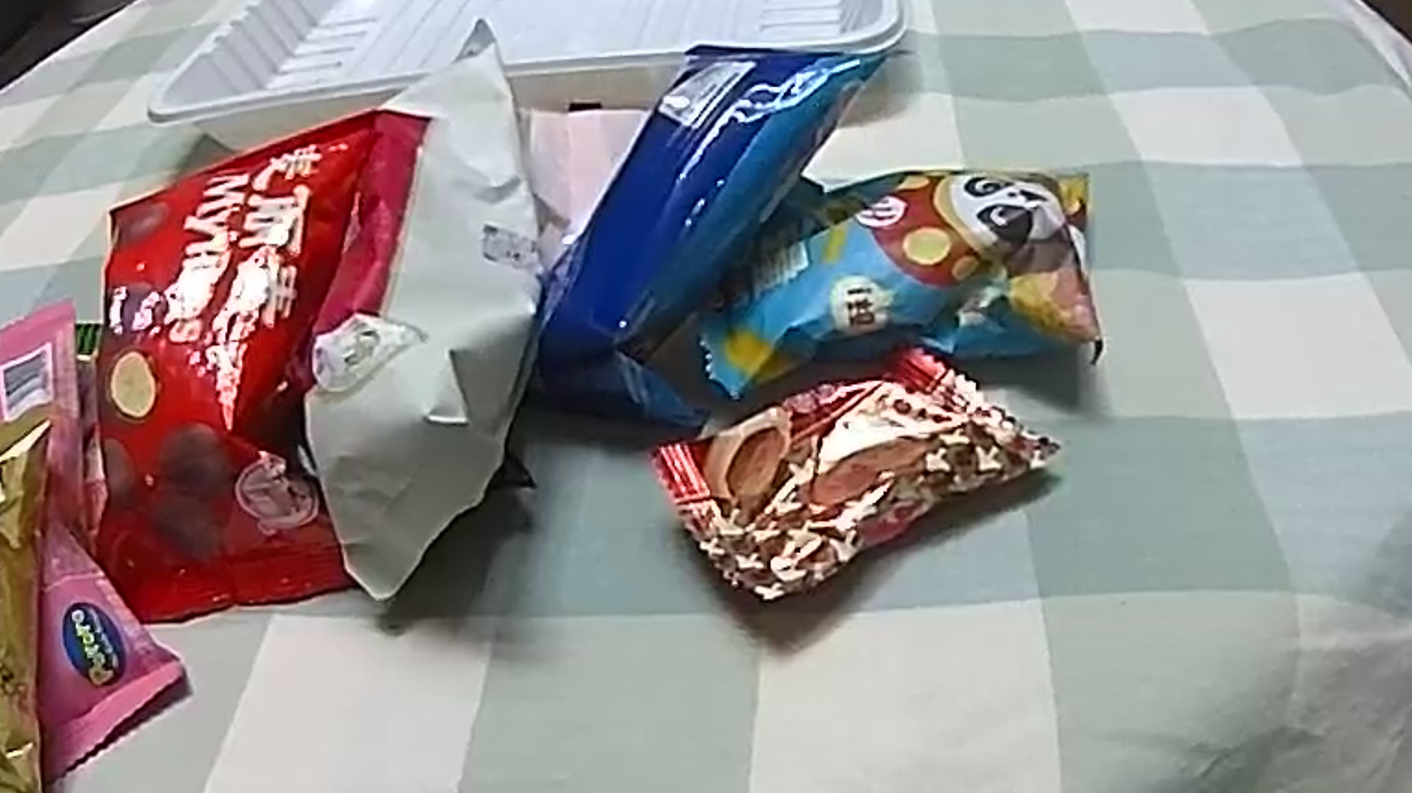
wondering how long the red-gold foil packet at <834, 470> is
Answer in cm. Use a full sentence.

Measured along its longest side, the red-gold foil packet at <834, 470> is about 7.1cm.

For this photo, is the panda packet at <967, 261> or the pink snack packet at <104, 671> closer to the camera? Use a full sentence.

Of the two, the panda packet at <967, 261> and the pink snack packet at <104, 671>, the one nearest the camera is the pink snack packet.

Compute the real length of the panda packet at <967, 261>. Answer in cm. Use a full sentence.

Along its longest axis, the panda packet at <967, 261> measures 8.2cm.

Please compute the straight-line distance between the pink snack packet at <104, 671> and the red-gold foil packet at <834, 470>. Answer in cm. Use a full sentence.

Between the pink snack packet at <104, 671> and the red-gold foil packet at <834, 470>, the distance is 15.9cm.

